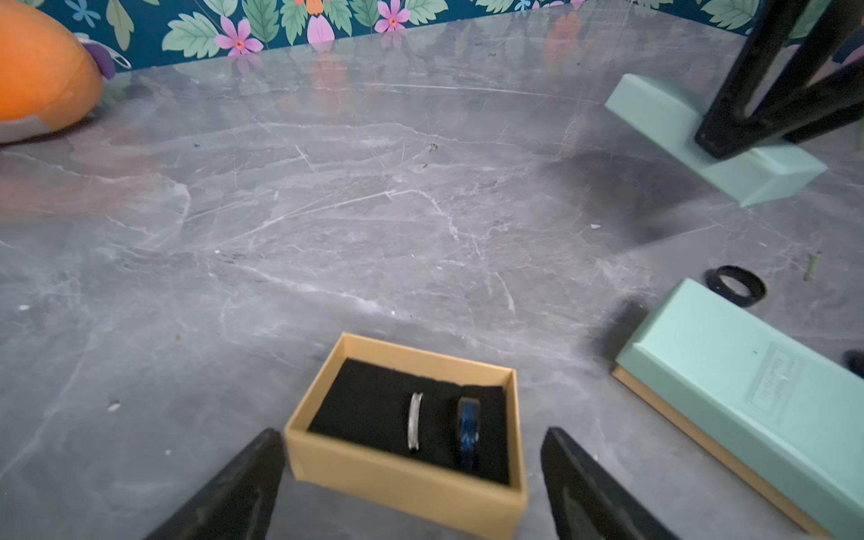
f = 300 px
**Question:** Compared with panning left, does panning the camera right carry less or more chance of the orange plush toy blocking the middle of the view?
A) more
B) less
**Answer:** B) less

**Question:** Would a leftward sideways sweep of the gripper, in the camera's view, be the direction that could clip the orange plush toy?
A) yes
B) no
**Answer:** A) yes

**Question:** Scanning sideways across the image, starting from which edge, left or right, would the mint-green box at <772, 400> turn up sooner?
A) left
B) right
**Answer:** B) right

